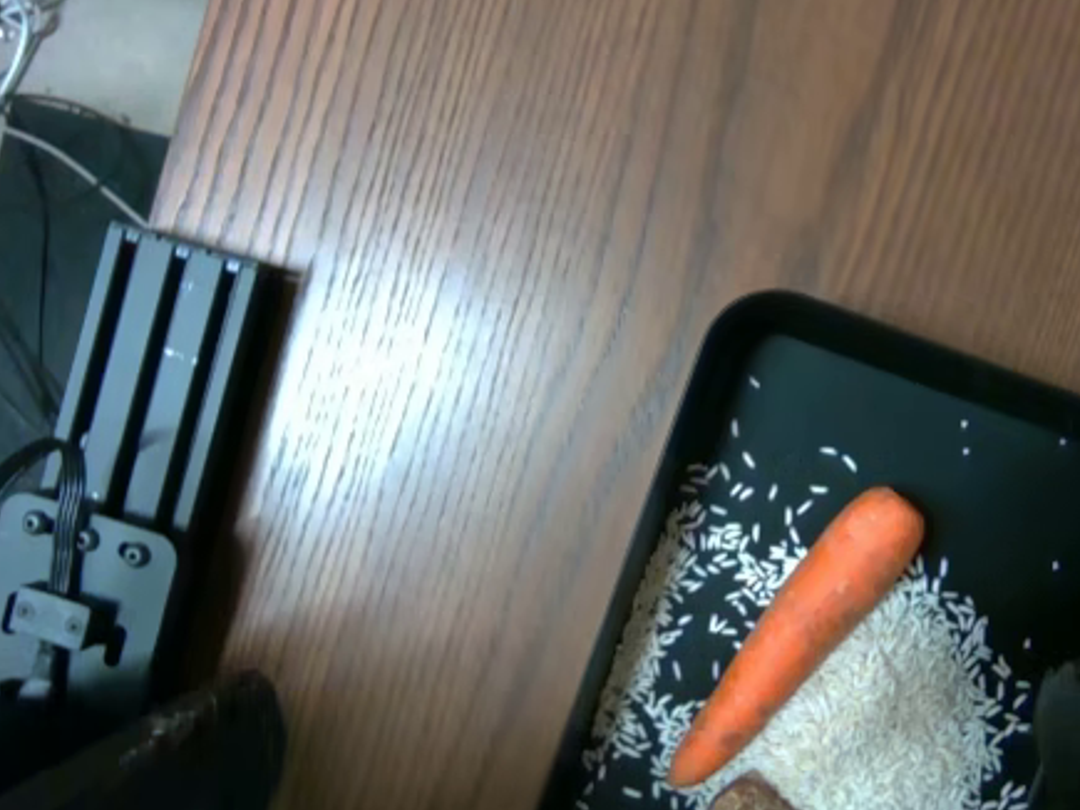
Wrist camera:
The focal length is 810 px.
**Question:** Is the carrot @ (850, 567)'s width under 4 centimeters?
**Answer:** yes

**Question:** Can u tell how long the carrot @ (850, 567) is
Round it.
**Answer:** 14 centimeters

